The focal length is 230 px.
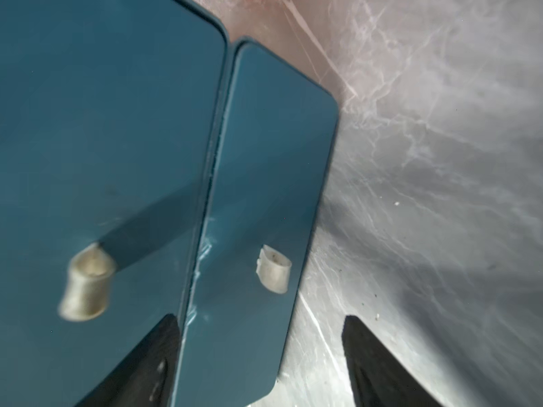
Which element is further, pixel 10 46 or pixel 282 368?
pixel 282 368

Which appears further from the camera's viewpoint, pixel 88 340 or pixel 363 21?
pixel 363 21

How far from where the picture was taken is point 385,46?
12.5 cm

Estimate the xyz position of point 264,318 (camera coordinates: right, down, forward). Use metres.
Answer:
(-0.004, 0.063, 0.136)

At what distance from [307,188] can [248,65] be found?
68mm

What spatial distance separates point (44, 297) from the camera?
72mm

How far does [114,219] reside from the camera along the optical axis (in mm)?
80

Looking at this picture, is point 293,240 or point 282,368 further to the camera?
point 282,368

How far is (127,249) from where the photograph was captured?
0.276 feet

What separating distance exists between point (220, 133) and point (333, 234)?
0.279ft

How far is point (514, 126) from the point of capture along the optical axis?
8.6cm

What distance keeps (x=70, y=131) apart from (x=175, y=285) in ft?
0.217

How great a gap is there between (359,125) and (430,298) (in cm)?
8.7

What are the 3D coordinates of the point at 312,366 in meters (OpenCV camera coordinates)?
(0.024, 0.091, 0.141)

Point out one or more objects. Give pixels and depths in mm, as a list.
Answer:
- pale knob (273, 269): 109 mm

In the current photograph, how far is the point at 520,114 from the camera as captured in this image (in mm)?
86

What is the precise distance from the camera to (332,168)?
0.144 metres

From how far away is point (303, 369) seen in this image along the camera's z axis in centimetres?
14.6
